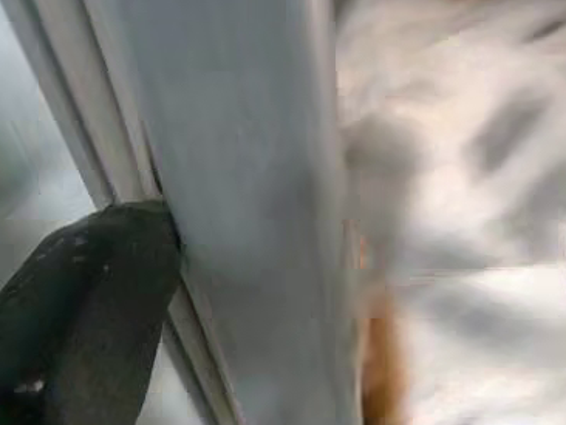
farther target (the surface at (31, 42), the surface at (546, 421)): the surface at (546, 421)
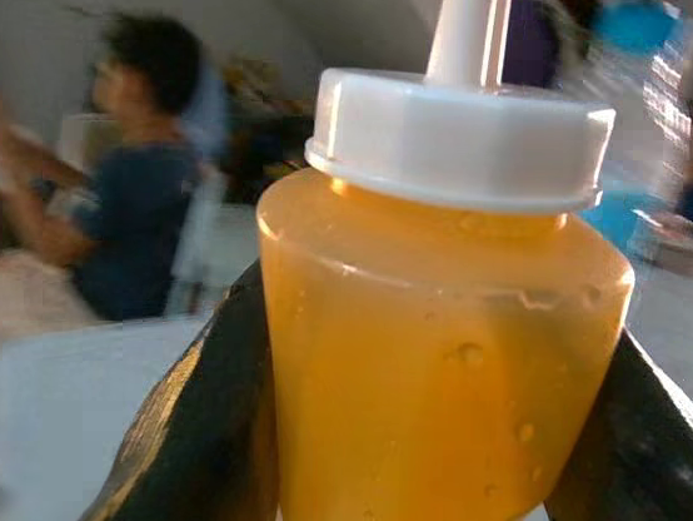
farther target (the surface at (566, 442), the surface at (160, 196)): the surface at (160, 196)
